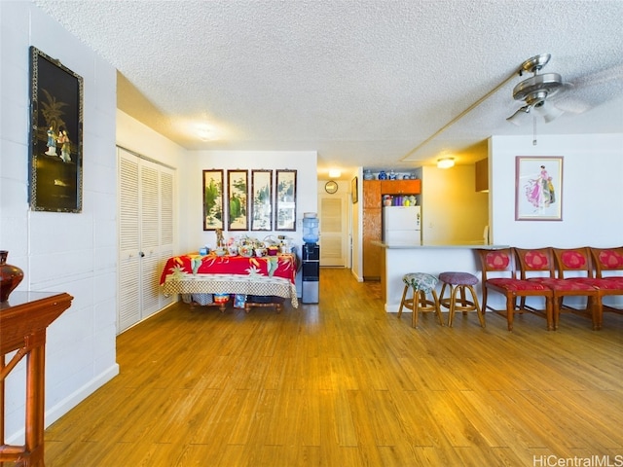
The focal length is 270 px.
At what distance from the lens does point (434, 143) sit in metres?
4.09

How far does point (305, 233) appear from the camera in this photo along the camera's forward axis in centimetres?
437

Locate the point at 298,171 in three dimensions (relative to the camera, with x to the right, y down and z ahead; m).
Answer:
(-0.23, -1.06, 4.56)

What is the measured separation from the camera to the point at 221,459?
4.52 ft

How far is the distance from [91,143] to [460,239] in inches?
247

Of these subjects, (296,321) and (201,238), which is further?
(201,238)

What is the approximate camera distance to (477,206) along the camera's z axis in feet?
18.8

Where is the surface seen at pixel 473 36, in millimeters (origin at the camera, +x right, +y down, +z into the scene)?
(1076, -1308, 1764)

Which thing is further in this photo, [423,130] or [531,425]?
[423,130]

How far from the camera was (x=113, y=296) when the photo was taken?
216 cm

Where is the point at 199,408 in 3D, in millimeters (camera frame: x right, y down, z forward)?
(-749, 1165, 1771)

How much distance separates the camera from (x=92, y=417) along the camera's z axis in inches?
66.2

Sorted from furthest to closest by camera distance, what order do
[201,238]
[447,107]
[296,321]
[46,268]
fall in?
[201,238] → [296,321] → [447,107] → [46,268]

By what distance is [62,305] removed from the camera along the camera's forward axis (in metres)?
1.18

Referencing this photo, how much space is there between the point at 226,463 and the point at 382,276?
10.8ft

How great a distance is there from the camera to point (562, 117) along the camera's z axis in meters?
3.17

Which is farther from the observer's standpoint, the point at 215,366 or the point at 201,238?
the point at 201,238

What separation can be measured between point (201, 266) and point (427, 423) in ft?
9.81

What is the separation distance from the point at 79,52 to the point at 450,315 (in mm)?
4193

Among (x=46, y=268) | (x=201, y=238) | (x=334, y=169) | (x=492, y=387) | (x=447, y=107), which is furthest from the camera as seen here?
(x=334, y=169)

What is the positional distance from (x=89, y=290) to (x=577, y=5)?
359 cm

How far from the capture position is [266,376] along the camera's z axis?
2158 mm

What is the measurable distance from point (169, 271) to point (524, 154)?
204 inches
